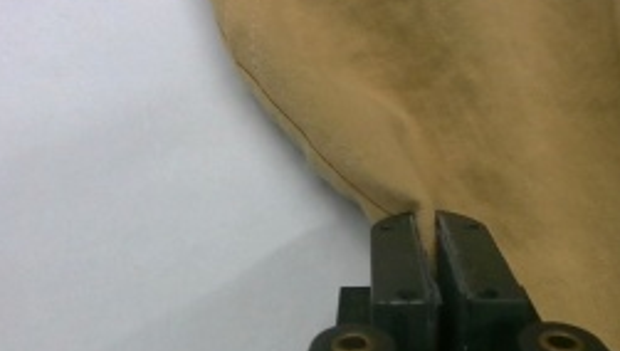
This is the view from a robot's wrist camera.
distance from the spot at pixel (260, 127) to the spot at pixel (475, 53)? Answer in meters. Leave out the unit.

0.056

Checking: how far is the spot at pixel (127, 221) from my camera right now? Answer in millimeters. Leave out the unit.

125

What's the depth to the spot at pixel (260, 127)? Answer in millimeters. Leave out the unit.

134

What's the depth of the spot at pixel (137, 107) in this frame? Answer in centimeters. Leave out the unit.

13.9

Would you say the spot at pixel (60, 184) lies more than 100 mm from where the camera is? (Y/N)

Y.

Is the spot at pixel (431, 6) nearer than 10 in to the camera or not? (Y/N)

Y.

